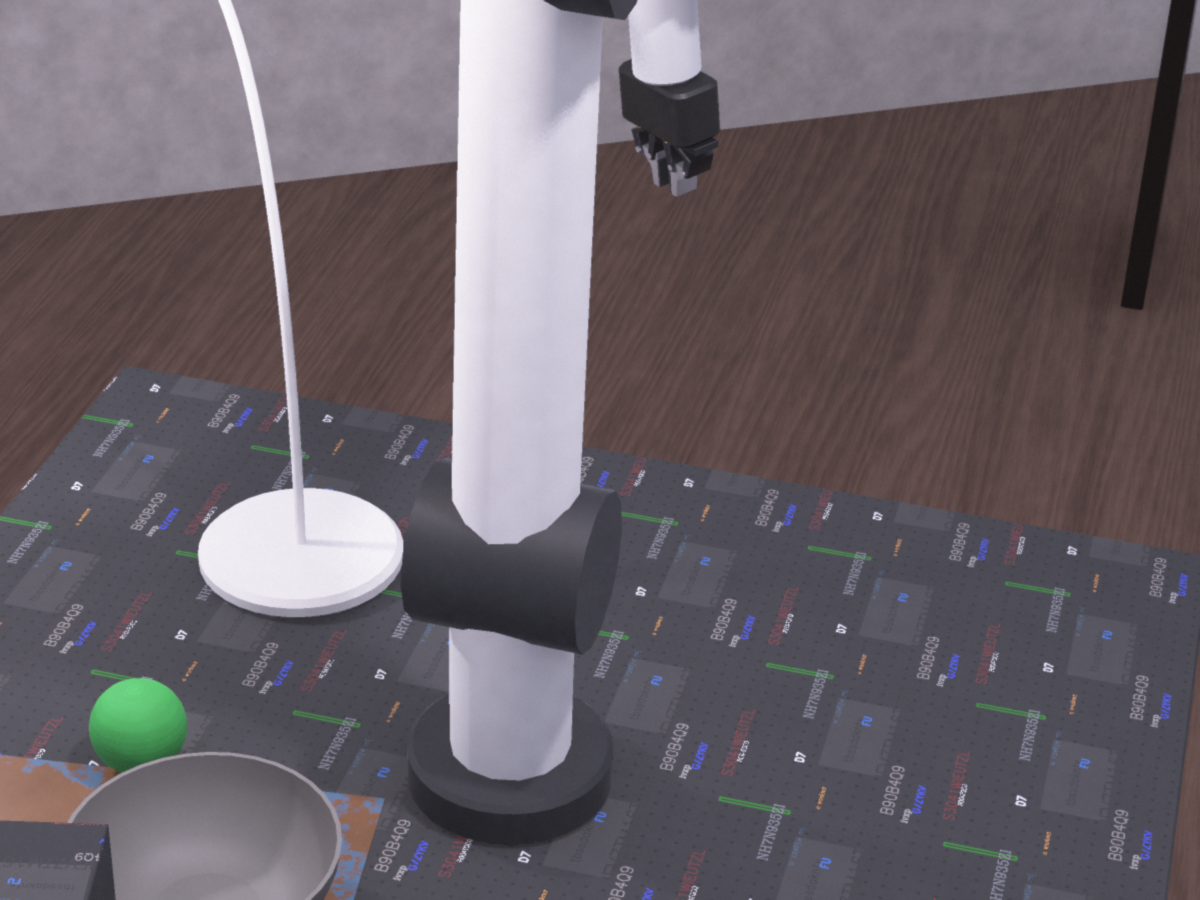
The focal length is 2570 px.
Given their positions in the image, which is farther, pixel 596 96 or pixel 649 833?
pixel 649 833

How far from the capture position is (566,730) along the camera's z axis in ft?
5.735

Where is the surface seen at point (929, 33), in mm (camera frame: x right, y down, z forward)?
(587, -742, 4576)

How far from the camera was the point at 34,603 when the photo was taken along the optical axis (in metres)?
1.944

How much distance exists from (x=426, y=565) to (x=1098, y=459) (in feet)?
7.249

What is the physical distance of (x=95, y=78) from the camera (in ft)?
13.524

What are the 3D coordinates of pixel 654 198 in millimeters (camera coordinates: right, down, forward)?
(92, -423, 4321)

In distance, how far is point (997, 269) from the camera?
4.153 meters

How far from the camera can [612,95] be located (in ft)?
14.566

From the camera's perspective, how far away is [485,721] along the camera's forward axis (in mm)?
1714

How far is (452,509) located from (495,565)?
0.047m

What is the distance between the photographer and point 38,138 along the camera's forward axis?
13.605ft

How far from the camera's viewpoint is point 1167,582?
6.602 feet

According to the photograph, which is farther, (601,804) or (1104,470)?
(1104,470)

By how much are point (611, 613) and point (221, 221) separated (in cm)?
238.9

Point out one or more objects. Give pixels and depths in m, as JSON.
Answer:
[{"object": "ball", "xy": [137, 724], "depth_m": 1.742}]

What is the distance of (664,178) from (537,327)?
438mm

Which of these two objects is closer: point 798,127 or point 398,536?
point 398,536
